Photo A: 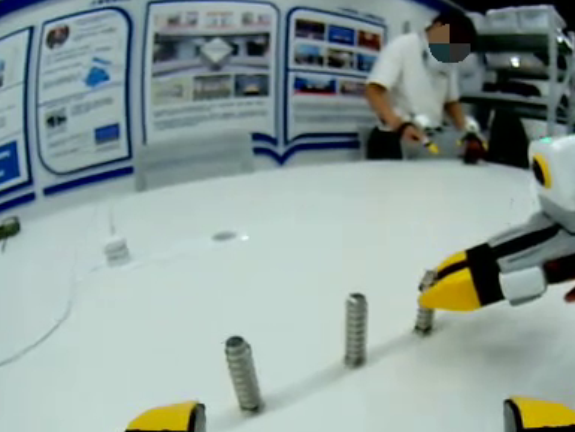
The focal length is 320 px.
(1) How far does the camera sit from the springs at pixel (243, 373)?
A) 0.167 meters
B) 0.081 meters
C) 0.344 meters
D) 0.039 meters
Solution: A
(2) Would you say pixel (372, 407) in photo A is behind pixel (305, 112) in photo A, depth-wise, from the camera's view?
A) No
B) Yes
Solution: A
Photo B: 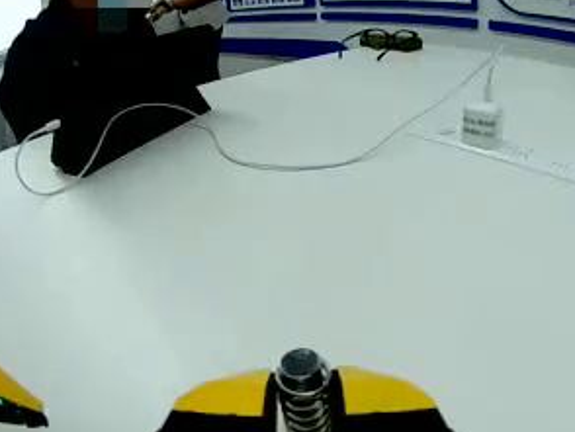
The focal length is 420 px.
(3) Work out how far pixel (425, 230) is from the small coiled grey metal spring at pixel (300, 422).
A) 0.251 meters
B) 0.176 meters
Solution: B
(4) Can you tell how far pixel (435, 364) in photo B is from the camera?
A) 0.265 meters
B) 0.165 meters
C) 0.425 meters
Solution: B
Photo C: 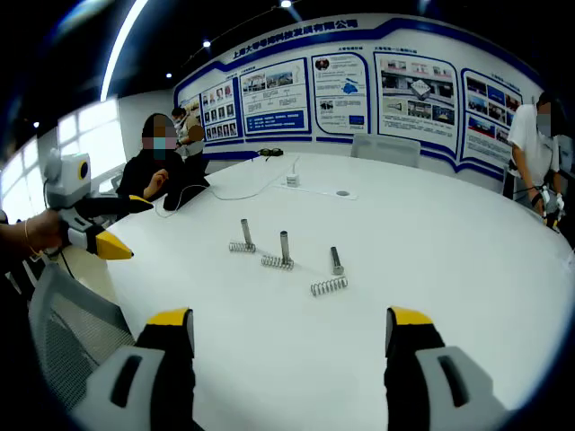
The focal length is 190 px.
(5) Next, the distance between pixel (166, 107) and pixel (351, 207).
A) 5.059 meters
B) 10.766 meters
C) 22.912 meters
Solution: A
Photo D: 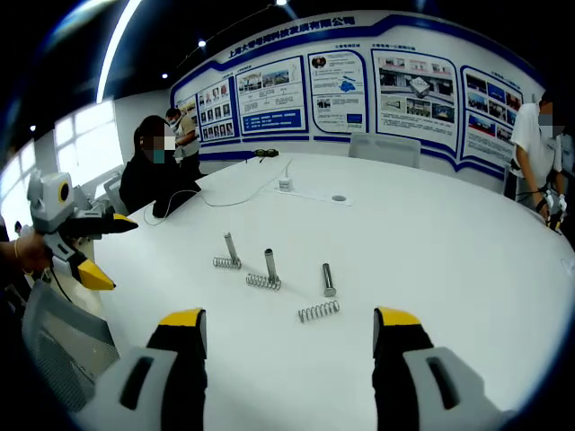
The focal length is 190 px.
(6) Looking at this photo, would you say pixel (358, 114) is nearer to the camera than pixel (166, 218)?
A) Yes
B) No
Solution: B
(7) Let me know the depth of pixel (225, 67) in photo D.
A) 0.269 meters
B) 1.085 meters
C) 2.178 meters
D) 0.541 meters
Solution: C
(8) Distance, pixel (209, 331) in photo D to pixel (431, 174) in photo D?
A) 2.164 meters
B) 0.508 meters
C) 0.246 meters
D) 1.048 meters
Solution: D
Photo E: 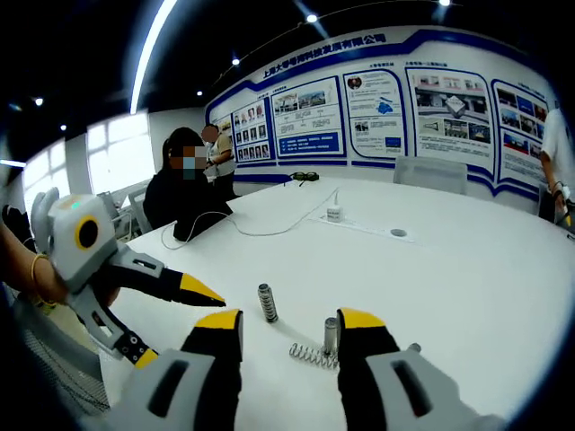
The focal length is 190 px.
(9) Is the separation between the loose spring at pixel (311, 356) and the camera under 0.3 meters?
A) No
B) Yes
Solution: B
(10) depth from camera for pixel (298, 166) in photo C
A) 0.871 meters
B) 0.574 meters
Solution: A
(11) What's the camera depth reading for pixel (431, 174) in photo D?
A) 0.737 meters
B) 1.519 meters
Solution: A
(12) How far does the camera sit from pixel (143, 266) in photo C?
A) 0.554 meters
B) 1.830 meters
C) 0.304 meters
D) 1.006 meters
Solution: C
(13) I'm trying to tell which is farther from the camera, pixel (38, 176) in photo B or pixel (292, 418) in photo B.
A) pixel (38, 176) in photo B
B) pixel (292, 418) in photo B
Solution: A
